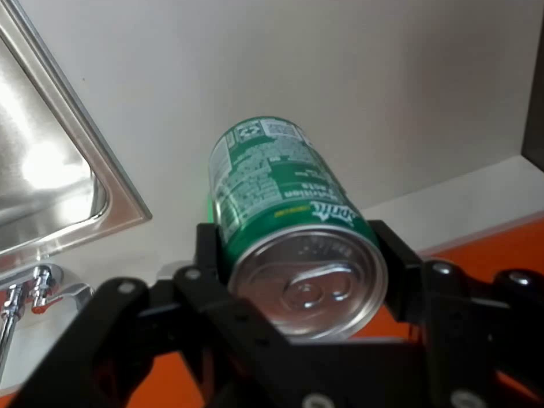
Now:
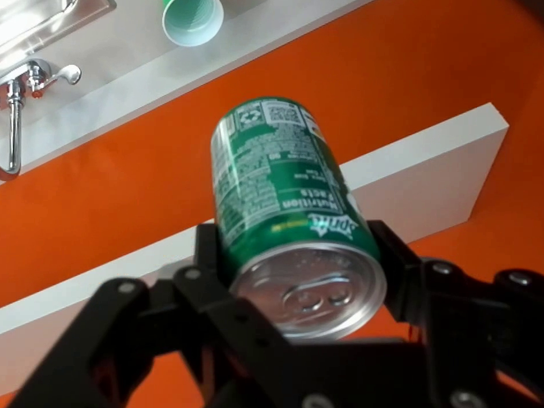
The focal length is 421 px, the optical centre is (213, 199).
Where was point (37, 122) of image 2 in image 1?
[36, 325]
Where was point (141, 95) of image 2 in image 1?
hidden
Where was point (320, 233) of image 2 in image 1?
moved
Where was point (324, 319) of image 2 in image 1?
moved
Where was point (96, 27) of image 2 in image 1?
[124, 237]
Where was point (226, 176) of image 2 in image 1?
moved
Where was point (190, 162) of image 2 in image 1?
out of view
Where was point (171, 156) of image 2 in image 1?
out of view
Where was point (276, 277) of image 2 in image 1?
moved
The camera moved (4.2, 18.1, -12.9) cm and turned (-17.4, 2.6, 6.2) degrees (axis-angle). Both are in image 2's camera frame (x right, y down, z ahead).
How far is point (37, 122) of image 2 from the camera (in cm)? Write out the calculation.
In image 1: (36, 325)
Lens distortion: small
Corrected for the turn = (36, 325) rotated by (17.4, -2.6, -6.2) degrees = (30, 213)
Shift in y = 213 − 122 = 91 px
Pixels from centre = 213 − 199 = 14 px
Depth = (focal length × move down − pixels from centre × move ahead) / shift = (421 × 18.1 − 14 × (-12.9)) / 91 = (7620.1 − (-180.6)) / 91 = 7800.7 / 91 = 85.7 cm
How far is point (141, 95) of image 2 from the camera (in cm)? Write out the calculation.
In image 1: hidden, so can't triangulate
Depth ≈ 77.6 cm
